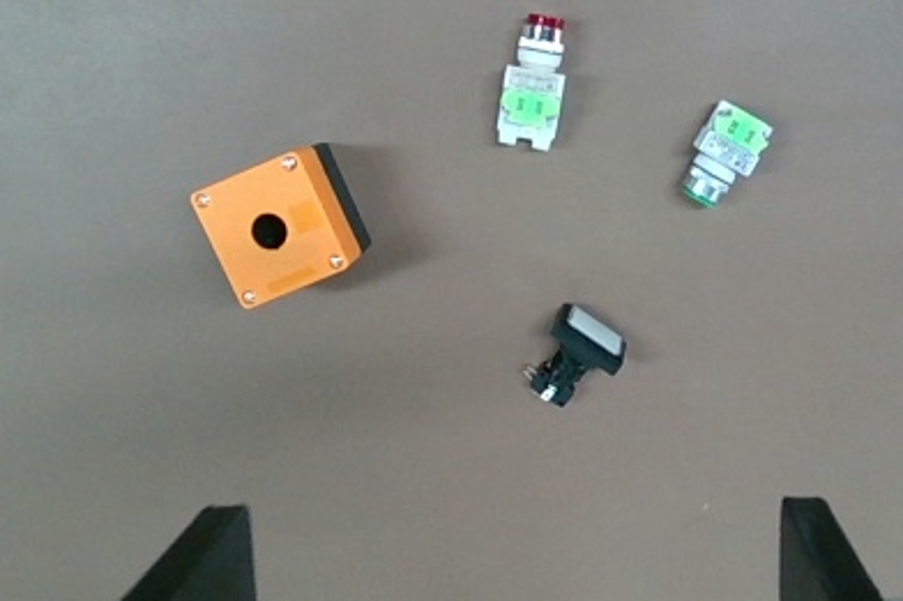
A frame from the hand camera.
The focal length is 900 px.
Question: Teleop here, how wide is the orange box so I can set the jaws? Tell me briefly.
Answer: 86 mm

Question: Estimate how far from the lens the orange box is. Tell me briefly.
Answer: 538 mm, roughly.

